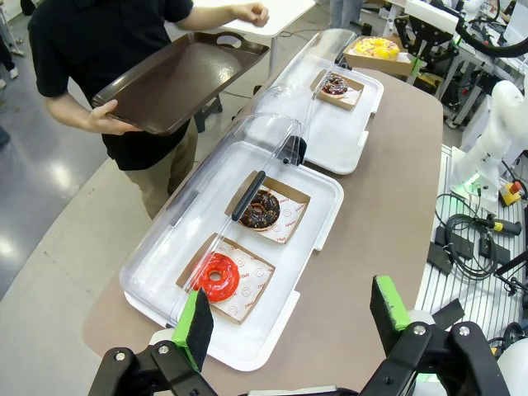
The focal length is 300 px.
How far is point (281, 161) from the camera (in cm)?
76.5
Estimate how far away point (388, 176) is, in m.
0.81
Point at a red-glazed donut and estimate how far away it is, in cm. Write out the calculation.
Position in the image: (219, 290)
Edge pixels: (202, 270), (236, 288)
Size in pixels = √((236 − 202)² + (288 − 270)²) = 38 px
Physical size ≈ 7.4 cm
Depth = focal length × physical size ÷ size in pixels = 300 × 7.4 ÷ 38 = 58.4 cm
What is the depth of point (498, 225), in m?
0.97
